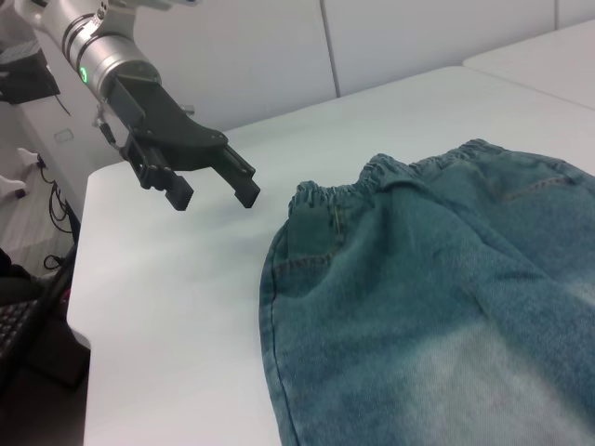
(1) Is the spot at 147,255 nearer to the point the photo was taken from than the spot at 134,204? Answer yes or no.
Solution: Yes
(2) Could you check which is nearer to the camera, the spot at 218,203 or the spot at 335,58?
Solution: spot at 218,203
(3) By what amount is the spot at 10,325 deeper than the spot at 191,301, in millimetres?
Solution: 231
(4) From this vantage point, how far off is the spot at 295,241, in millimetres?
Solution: 480
